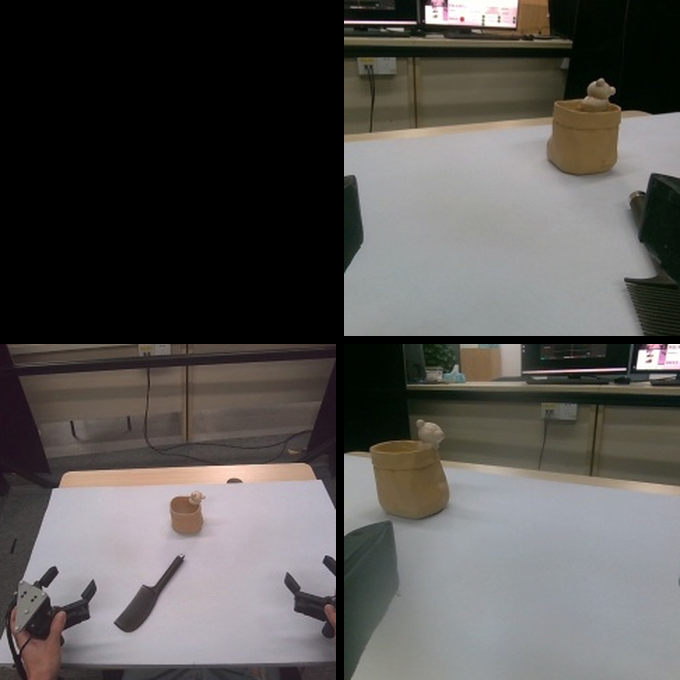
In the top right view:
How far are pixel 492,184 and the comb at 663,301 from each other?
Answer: ~189 millimetres
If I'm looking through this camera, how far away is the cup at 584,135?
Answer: ~355 millimetres
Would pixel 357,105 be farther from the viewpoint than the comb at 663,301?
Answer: yes
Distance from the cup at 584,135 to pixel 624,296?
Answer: ~184 millimetres
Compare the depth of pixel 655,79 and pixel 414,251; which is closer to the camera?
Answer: pixel 414,251
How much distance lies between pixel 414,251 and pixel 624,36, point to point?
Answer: ~1463 millimetres
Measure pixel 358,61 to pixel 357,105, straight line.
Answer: ~201 millimetres
